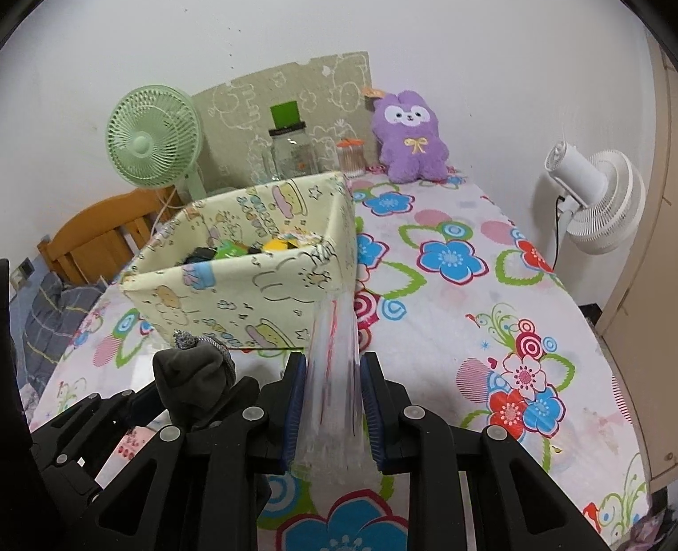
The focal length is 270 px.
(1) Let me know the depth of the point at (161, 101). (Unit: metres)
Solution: 0.324
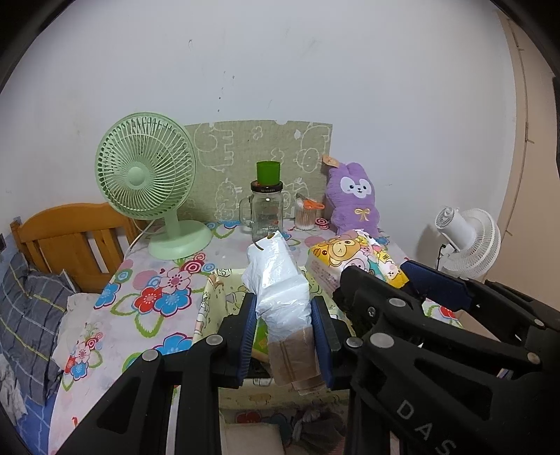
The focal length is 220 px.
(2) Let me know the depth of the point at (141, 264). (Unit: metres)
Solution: 0.423
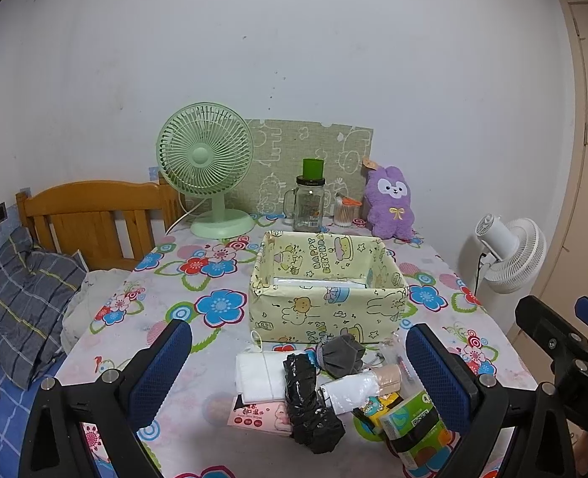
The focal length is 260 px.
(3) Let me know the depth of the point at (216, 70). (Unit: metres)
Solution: 0.602
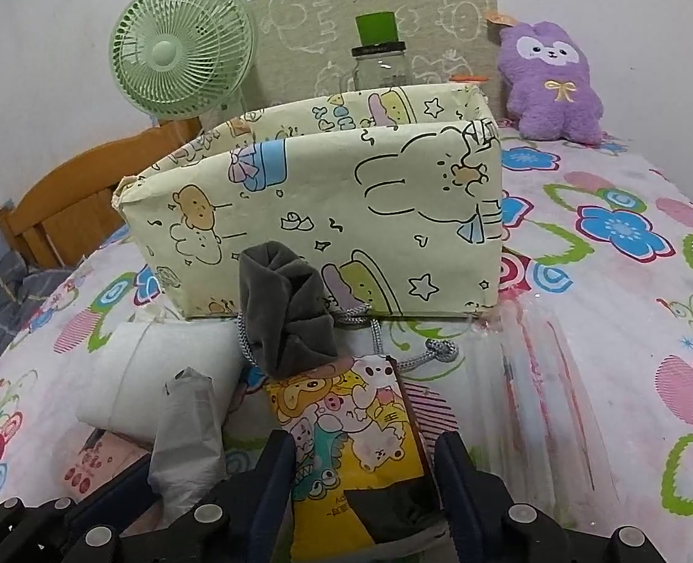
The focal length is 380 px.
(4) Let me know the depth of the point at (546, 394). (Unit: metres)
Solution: 0.117
